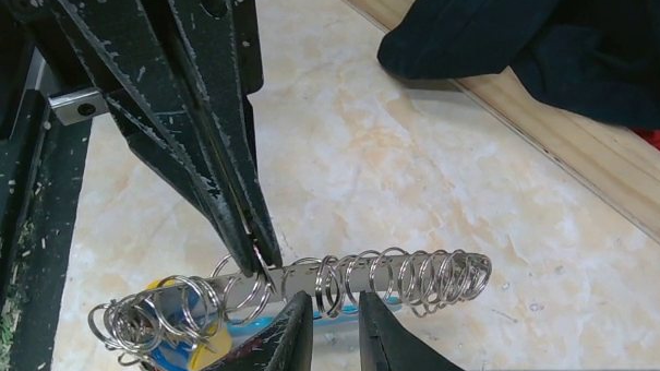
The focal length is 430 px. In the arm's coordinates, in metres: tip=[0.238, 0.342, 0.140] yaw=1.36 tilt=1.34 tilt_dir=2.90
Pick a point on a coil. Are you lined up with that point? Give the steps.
Coil: at (186, 310)
Spot straight below the gripper: (335, 309)
Gap right in the picture ≈ -0.053 m
Gap up in the picture ≈ -0.003 m
Picture right, in the arm's axes = (cos(yaw), sin(yaw)) = (cos(1.36), sin(1.36)) = (0.209, 0.978)
Picture up, in the arm's axes = (-sin(yaw), cos(yaw)) = (-0.978, 0.209)
Move = gap right × picture right + gap up × picture up = -0.053 × (0.209, 0.978) + (-0.003) × (-0.978, 0.209) = (-0.008, -0.052) m
New position = tip + move = (0.238, 0.342) + (-0.008, -0.052) = (0.230, 0.290) m
Distance to move = √((-0.008)² + (-0.052)²) = 0.053 m
Lined up (within 0.02 m)? 0.053 ≥ 0.02, so no
